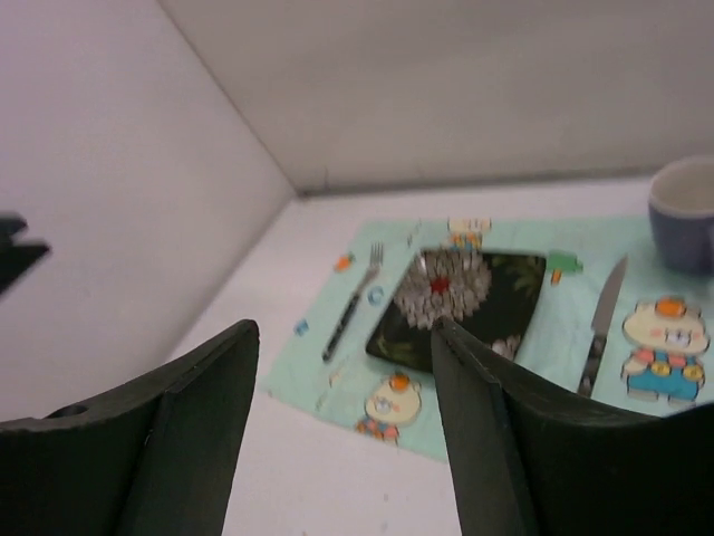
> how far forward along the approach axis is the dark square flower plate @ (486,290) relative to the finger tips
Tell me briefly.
26.2cm from the fingertips.
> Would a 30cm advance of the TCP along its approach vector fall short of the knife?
No.
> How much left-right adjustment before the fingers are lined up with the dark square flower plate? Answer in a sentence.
I'd say 17.0cm to the right.
